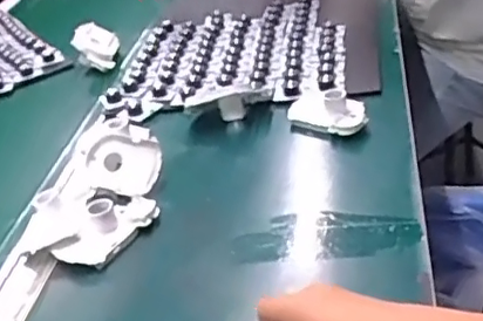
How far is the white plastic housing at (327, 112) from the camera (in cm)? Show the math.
Opposite edges: (289, 106), (368, 120)
True size: about 9.4 cm
Size in the image = sqrt((368 - 289)^2 + (120 - 106)^2) = 80 px
Focal length: about 680 px
Distance from the camera = focal length * true size / size in the image = 680 * 9.4 / 80 = 79.9 cm
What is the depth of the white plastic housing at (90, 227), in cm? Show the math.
Opposite edges: (34, 199), (150, 224)
True size: about 11.8 cm
Size in the image = sqrt((150 - 34)^2 + (224 - 199)^2) = 119 px
Distance from the camera = focal length * true size / size in the image = 680 * 11.8 / 119 = 67.4 cm
